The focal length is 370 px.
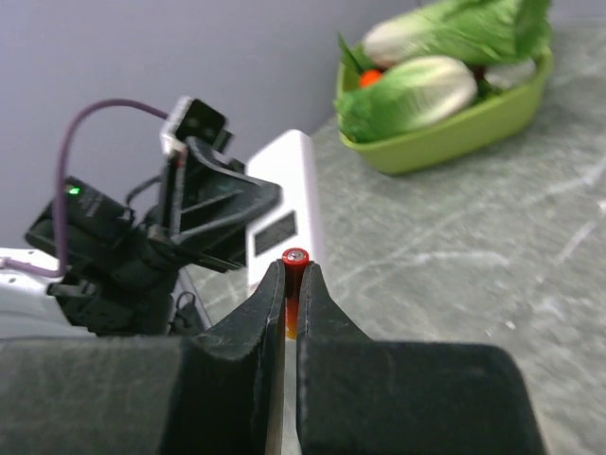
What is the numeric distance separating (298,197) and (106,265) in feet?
0.691

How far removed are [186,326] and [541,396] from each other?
0.441 metres

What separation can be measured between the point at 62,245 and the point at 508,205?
17.73 inches

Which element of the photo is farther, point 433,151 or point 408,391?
point 433,151

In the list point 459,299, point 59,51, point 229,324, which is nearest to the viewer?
point 229,324

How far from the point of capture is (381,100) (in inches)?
17.46

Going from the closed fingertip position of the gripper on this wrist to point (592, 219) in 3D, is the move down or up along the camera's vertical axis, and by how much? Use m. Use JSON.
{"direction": "up", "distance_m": 0.024}

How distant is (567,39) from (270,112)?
502 mm

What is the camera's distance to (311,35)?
0.709 meters

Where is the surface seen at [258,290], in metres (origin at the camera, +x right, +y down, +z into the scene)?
(-0.015, 0.019, 0.110)

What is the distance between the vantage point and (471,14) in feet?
1.341

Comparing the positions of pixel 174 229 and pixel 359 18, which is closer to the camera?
pixel 174 229

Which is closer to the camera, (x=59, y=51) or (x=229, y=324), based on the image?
(x=229, y=324)

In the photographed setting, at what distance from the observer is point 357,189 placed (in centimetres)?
57.7

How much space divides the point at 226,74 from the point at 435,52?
1.207 feet

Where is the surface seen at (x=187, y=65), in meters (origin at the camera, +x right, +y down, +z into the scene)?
(-0.208, -0.269, 0.626)

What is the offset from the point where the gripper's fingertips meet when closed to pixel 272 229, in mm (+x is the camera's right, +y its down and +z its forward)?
(-17, -16, 75)

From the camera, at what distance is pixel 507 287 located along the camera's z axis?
369 millimetres

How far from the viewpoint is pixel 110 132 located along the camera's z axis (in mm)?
607

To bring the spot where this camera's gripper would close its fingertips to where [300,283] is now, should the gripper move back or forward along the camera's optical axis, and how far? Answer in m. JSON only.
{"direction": "back", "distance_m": 0.033}

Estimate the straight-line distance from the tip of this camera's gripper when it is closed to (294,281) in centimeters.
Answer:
2.9

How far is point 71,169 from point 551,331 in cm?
68.5

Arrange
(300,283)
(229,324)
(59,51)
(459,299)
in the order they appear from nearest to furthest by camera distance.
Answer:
(229,324) → (300,283) → (459,299) → (59,51)

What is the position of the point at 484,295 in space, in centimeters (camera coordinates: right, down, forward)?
(17.7, 7.1, 37.5)

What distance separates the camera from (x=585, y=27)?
1.826 ft

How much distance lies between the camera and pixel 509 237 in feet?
1.316

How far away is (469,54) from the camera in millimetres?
432
